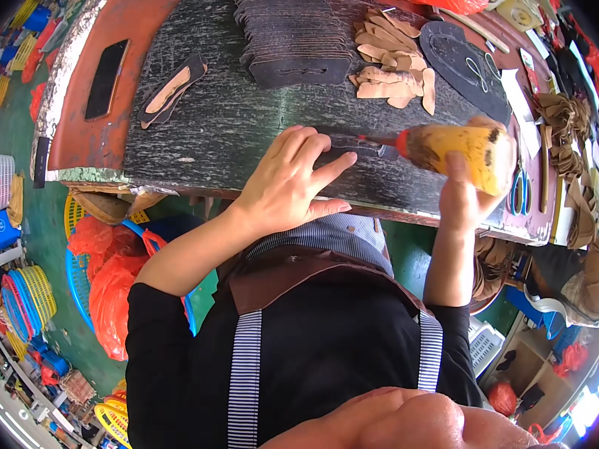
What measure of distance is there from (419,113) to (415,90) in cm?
3.5

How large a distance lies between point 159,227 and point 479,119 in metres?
1.322

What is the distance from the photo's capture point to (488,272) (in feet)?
2.551

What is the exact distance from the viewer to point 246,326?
206 mm

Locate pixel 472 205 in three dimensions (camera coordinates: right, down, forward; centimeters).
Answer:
(14.9, -1.8, 15.8)

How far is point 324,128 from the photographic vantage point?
0.273 m

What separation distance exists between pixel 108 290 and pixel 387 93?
2.474 ft

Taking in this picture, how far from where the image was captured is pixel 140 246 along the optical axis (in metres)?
0.538

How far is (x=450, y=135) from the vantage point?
0.139m

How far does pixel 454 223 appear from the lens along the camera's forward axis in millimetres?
187

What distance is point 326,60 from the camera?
23.5 centimetres

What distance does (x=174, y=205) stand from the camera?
101.9 centimetres

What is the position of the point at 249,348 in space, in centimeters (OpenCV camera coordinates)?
(-4.5, 11.3, 18.4)

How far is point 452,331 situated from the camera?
232 mm

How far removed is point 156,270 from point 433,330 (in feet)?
1.101

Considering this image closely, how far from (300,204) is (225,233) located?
0.307ft

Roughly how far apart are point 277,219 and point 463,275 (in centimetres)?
25.8

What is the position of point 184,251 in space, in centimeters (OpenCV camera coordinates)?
(-14.1, 3.2, 25.7)
